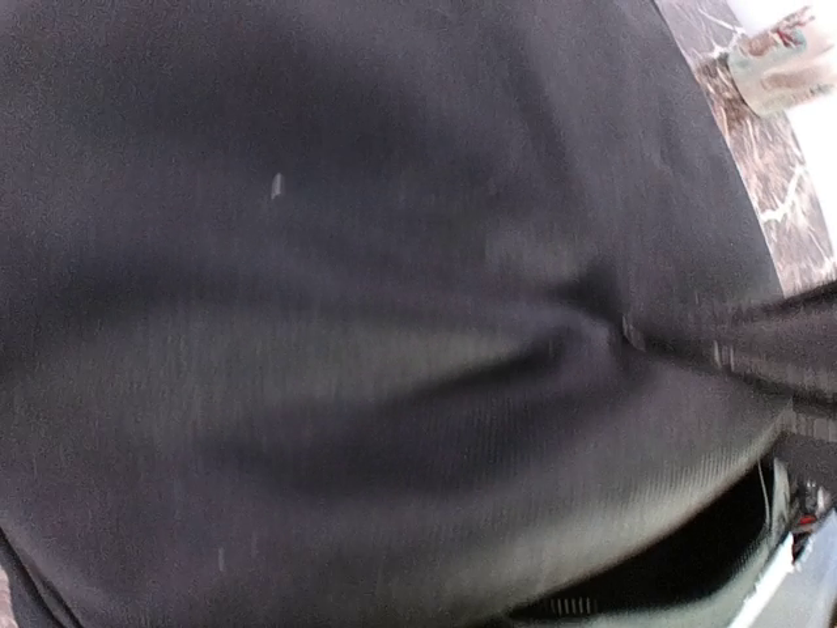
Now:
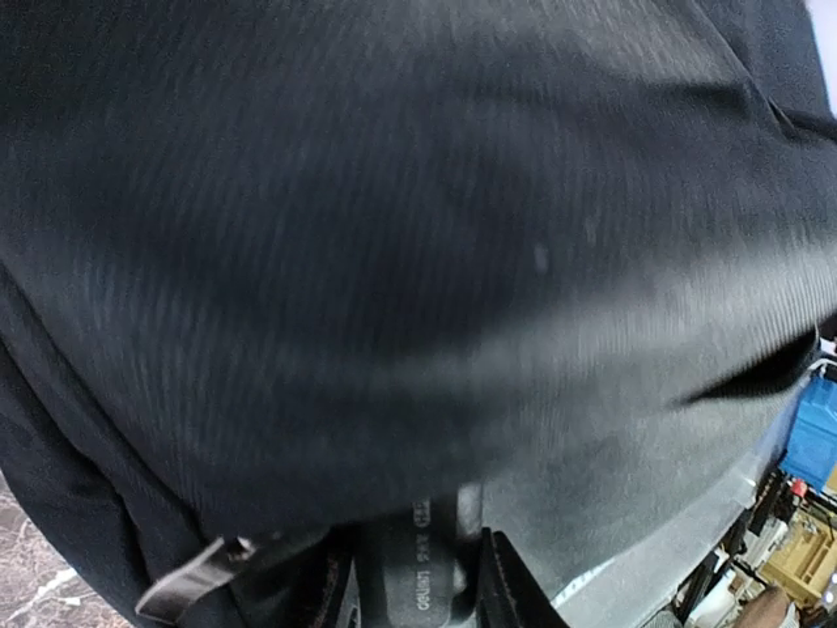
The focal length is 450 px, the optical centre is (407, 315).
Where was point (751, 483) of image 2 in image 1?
[819, 623]
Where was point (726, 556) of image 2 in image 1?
out of view
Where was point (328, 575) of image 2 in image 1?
out of view
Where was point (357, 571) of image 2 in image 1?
out of view
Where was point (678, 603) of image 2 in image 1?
out of view
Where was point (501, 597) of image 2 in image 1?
on the gripper
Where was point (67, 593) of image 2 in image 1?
out of view
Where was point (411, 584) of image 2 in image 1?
out of view
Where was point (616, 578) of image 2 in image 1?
out of view
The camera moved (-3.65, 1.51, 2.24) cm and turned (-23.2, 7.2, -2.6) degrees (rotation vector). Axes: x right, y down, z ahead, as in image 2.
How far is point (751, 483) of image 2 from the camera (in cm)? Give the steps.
In image 1: (819, 623)
Lens distortion: too large to triangulate
Depth ≈ 57.1 cm
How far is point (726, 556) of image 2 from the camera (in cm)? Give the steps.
In image 1: out of view, so can't triangulate
Depth ≈ 64.2 cm
